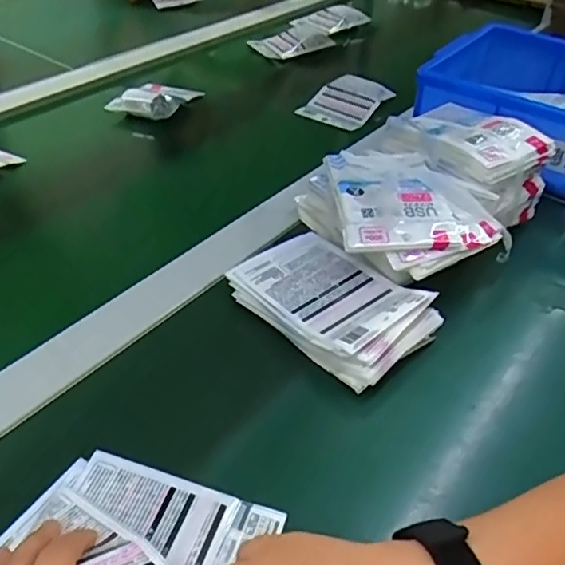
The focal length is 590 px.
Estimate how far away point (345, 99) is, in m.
0.85
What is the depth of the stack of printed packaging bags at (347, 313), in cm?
51.7
